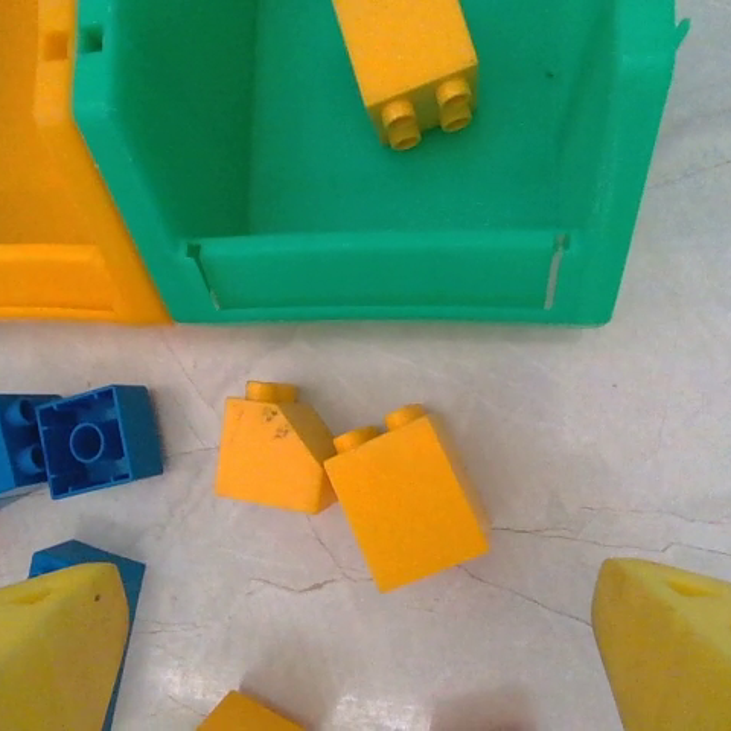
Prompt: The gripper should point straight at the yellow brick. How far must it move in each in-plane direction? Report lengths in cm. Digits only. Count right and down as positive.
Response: +1.4, -7.8

